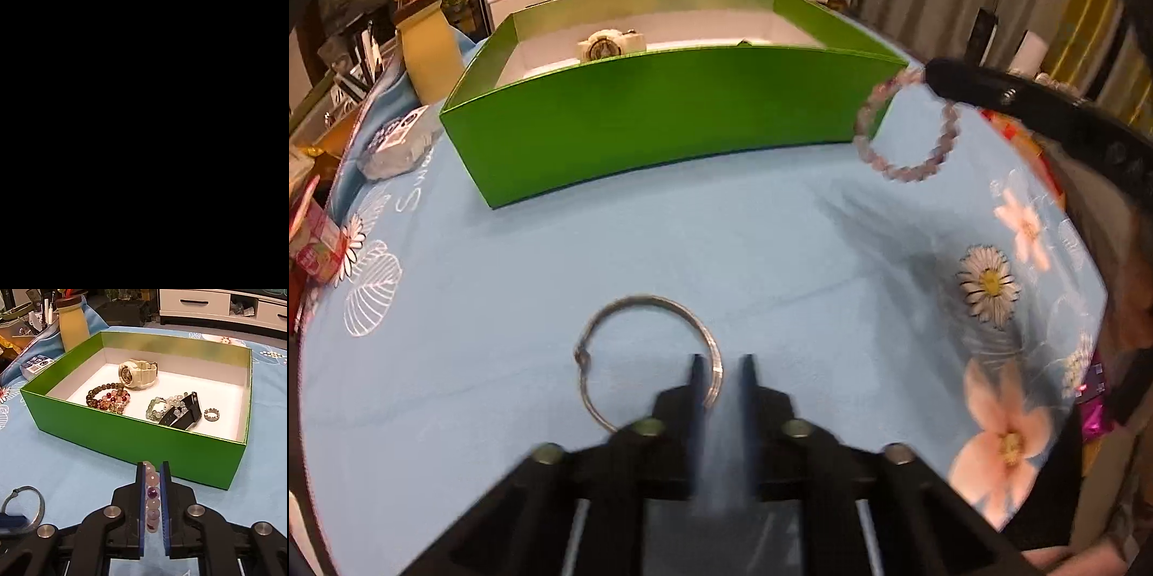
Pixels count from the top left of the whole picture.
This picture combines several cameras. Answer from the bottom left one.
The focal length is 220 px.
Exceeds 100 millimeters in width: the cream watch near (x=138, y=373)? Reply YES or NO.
NO

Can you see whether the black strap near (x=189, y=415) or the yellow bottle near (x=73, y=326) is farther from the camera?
It's the yellow bottle.

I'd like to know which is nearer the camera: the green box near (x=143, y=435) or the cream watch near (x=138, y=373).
That would be the green box.

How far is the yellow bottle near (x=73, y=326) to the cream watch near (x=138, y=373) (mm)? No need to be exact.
I get 239 millimeters.

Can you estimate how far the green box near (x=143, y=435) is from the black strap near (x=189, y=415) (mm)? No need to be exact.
That's roughly 91 millimeters.

